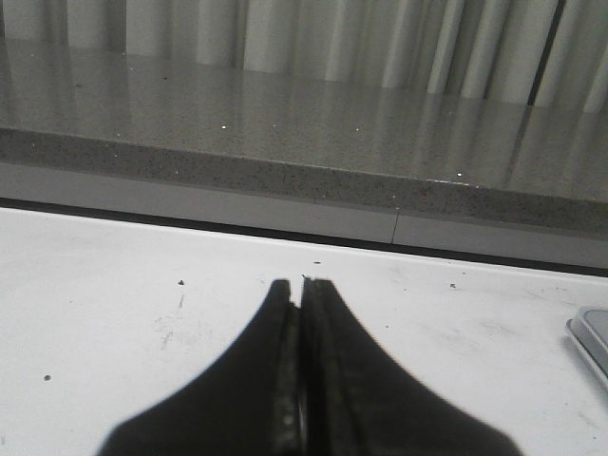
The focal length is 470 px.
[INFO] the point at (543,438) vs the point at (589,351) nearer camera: the point at (543,438)
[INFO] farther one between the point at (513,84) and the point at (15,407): the point at (513,84)
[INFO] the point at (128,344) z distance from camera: 14 inches
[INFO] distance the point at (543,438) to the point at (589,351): 4 inches
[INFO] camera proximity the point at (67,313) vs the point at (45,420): the point at (45,420)
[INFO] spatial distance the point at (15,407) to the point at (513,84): 43 inches
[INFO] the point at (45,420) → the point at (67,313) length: 4 inches
